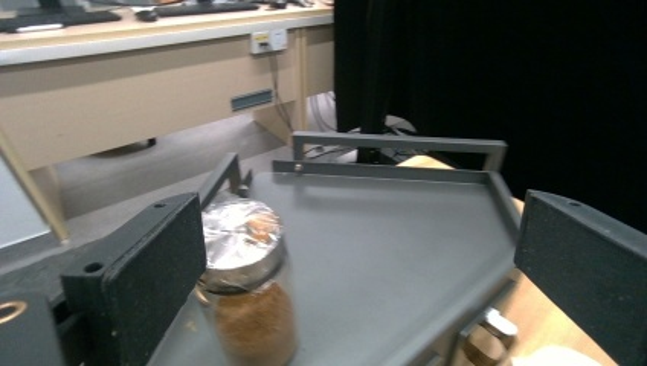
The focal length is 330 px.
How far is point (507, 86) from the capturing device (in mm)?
940

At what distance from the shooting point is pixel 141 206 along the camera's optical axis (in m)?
1.61

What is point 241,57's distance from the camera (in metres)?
1.56

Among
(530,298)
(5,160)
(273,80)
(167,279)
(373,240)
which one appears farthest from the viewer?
(273,80)

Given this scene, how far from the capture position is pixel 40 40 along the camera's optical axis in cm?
107.5

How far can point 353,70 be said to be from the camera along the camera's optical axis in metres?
1.42

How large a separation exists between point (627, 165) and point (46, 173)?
2149mm

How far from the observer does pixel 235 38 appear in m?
1.49

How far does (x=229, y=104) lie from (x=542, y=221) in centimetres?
167.8

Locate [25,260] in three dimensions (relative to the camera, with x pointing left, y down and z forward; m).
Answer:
(1.191, 0.305, 1.313)

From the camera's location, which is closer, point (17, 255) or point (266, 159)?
point (17, 255)

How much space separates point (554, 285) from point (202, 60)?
158.9 centimetres

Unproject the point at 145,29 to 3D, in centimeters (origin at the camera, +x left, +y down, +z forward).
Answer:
(67.4, -58.3, 124.6)

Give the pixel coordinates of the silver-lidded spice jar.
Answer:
[246, 288]

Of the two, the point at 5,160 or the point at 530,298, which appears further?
the point at 5,160

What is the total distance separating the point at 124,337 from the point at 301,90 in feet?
6.05

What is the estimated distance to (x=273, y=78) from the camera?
5.629 ft

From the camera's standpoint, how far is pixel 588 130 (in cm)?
75.5
